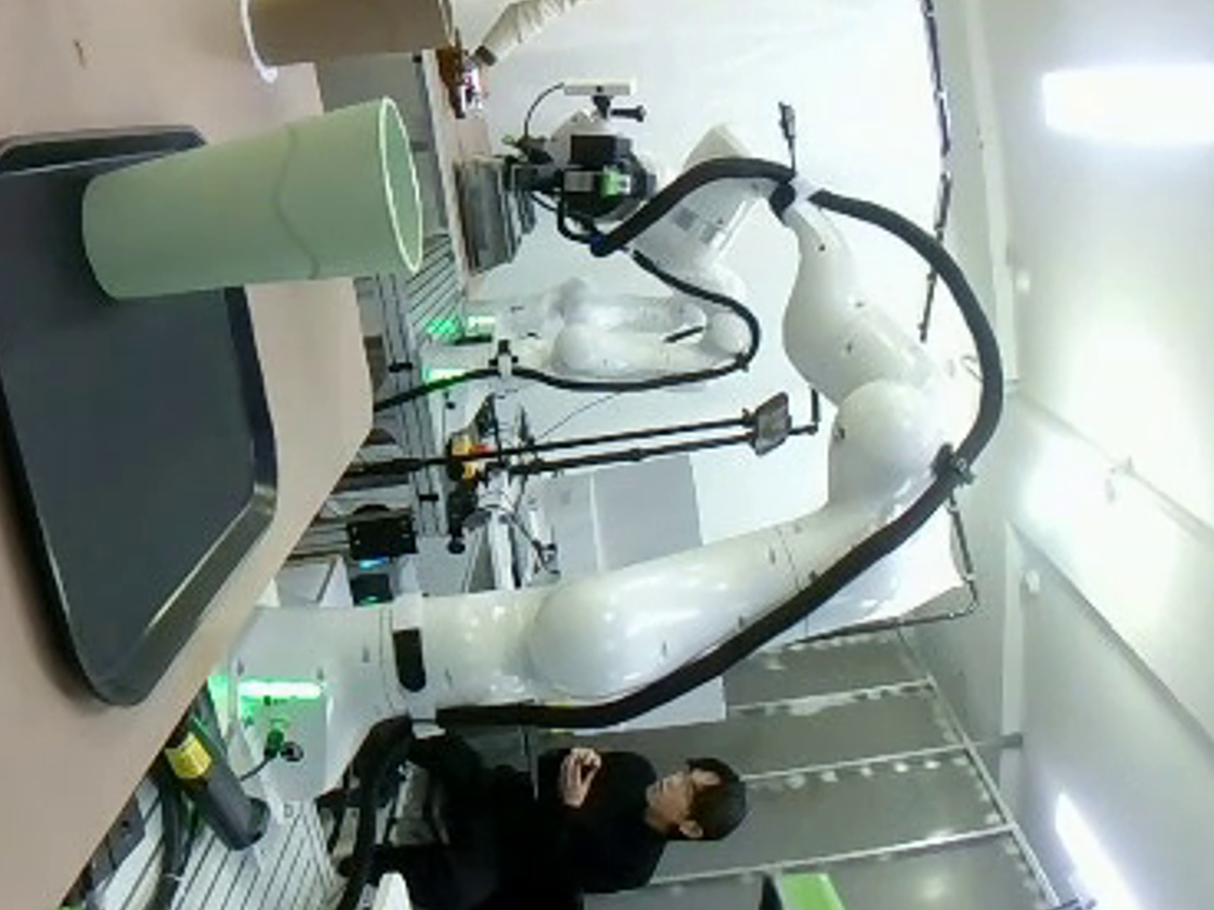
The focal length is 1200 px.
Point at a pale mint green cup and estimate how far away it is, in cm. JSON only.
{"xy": [301, 202], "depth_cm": 53.7}
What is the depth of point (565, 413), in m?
2.771
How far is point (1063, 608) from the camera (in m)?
3.771
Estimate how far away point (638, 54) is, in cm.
314.6
